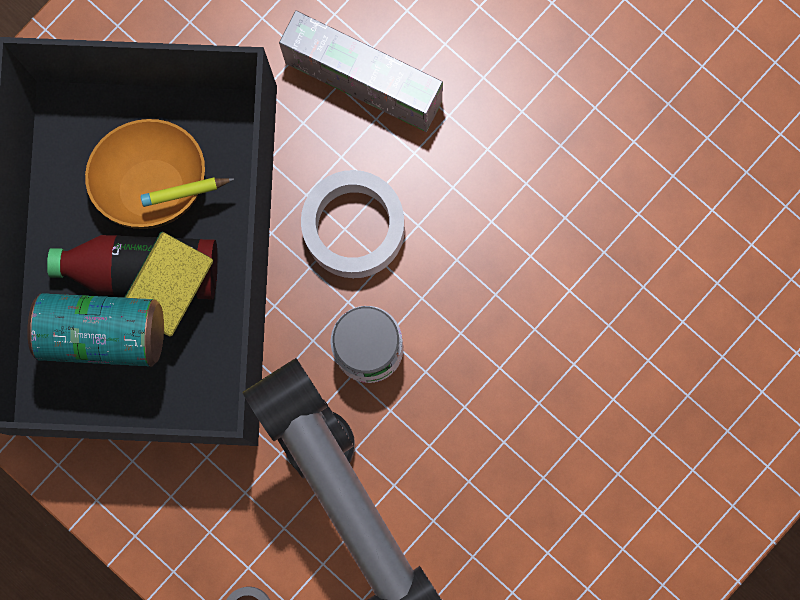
Need depth of the bowl at <143, 171> from the camera. Answer in a sentence.
From the look of it, the bowl at <143, 171> is 2.1 m from the camera.
Compute the norm of the vector from the can at <96, 329> to the sponge at <170, 278>. Answer in a sentence.
The distance from the can at <96, 329> to the sponge at <170, 278> is 0.1 m.
In this photo, does the can at <96, 329> lie less than 0.8 m from the point the shot was taken from?
No.
